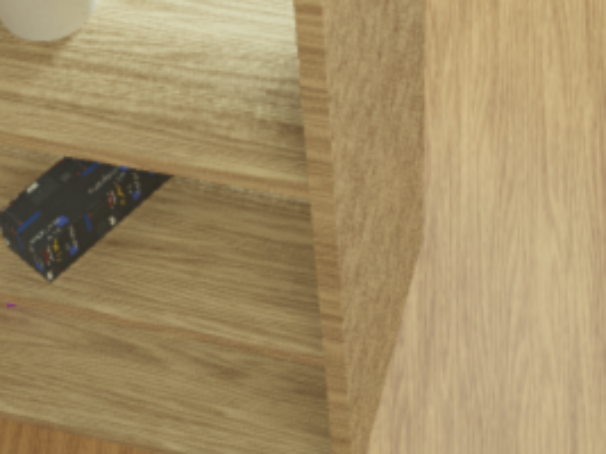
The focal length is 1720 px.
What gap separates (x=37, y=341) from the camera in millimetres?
1227

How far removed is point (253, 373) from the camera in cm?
120.4

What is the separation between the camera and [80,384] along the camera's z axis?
120.5cm

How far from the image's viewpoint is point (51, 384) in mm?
1207

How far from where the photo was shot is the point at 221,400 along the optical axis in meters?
1.193

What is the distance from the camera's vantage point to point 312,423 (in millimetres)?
1180

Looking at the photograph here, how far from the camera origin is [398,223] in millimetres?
1121

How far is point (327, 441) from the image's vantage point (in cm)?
117.2

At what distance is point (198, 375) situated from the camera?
1205 mm
